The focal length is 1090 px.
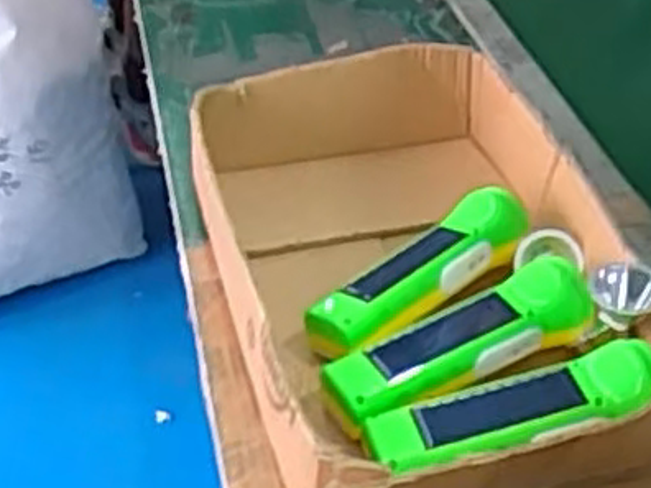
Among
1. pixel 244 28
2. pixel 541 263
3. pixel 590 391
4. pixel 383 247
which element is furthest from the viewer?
pixel 244 28

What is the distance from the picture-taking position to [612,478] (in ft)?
1.906

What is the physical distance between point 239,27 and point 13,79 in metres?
0.674

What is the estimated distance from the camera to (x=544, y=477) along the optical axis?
0.581 meters

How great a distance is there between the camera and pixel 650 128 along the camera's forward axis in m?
1.511

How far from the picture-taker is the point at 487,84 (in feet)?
2.576

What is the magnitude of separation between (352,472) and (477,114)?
37.4 cm

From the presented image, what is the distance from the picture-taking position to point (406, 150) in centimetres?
81.5

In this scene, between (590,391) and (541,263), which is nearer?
(590,391)

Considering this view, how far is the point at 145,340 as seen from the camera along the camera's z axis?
1.712 meters

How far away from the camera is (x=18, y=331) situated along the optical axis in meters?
1.765

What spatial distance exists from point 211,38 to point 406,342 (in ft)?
1.505

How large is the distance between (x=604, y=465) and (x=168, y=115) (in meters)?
0.476

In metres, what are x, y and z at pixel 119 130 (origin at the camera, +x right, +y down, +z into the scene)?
(-0.351, -0.195, 1.907)

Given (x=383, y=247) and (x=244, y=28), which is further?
(x=244, y=28)

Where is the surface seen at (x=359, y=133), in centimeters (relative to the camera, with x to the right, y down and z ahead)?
(2.6, -8.2, 81.4)

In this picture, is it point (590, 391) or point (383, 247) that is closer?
point (590, 391)

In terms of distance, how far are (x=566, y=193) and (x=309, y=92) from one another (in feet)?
0.676

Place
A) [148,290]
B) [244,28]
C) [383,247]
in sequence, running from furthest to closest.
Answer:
[148,290], [244,28], [383,247]

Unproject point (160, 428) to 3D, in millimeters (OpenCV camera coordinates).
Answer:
(-233, 263, 1602)

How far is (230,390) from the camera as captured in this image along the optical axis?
64.3 centimetres

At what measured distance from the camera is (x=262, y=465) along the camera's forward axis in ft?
1.944

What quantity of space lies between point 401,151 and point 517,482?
311 millimetres
